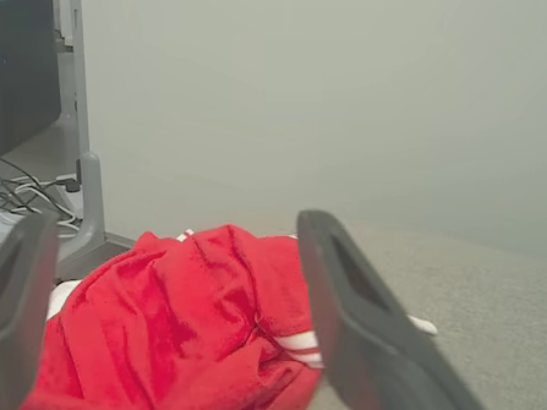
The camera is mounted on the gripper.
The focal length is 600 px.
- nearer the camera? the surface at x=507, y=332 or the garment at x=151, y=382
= garment at x=151, y=382
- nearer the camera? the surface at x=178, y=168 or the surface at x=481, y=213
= surface at x=481, y=213
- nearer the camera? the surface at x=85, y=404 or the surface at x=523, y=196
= surface at x=85, y=404
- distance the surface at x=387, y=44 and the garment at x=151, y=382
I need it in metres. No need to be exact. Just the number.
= 0.62
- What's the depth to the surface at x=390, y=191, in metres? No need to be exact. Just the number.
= 0.89
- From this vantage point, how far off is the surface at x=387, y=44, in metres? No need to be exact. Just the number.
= 0.82
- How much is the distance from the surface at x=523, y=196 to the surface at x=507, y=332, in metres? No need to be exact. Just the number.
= 0.44
